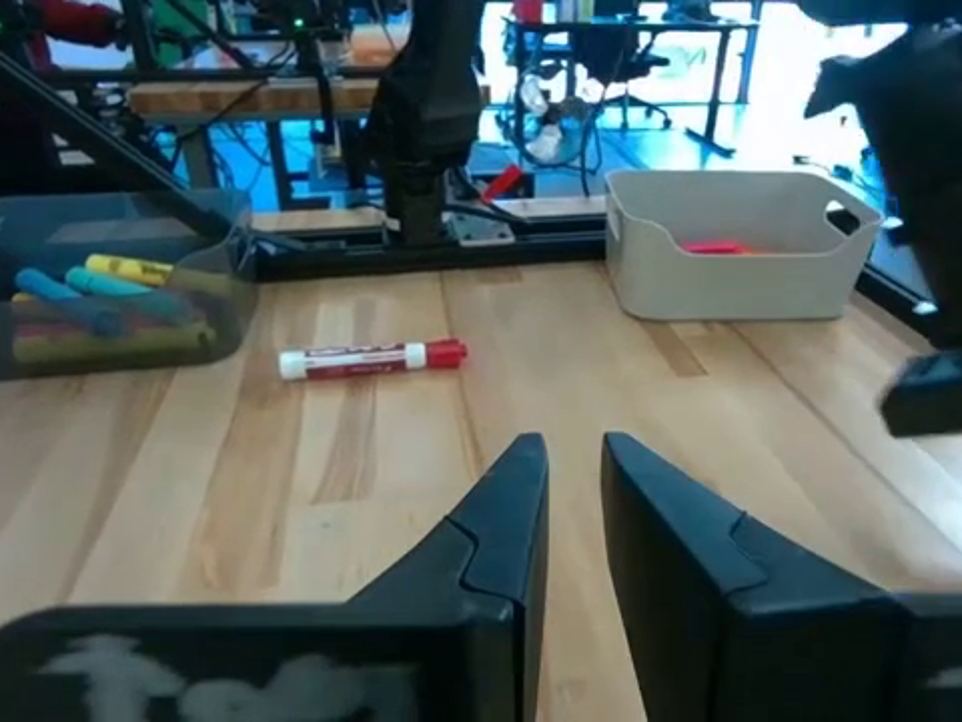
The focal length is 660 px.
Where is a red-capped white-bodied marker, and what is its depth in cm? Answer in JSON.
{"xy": [337, 362], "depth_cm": 42.3}
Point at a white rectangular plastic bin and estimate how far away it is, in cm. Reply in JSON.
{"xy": [788, 281], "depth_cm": 49.5}
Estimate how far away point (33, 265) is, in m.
0.501
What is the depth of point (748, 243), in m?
0.616
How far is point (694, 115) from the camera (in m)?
4.346
